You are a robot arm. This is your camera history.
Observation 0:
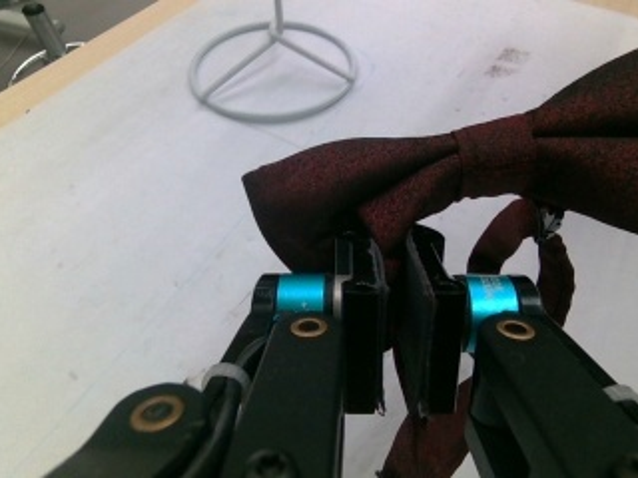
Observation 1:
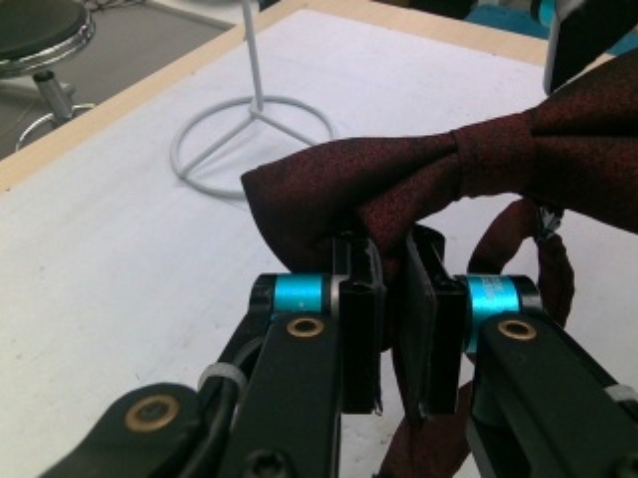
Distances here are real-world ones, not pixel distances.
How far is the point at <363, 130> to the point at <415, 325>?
Straight line: 12.3 inches.
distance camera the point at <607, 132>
The depth is 3.2 inches.
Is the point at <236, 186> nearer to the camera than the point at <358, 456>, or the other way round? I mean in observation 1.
The closer one is the point at <358, 456>.
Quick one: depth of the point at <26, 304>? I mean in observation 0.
Maybe 9.8 inches.
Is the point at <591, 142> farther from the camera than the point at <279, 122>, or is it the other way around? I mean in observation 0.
I'd go with the point at <279, 122>.
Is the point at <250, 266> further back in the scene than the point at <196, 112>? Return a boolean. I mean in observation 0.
false
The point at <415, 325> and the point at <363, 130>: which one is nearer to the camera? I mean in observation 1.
Should be the point at <415, 325>.
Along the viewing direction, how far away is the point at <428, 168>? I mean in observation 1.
Roughly 3.3 inches.
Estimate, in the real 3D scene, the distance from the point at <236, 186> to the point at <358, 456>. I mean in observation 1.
The distance is about 8.3 inches.
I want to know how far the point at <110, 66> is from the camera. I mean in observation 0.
Roughly 14.7 inches.
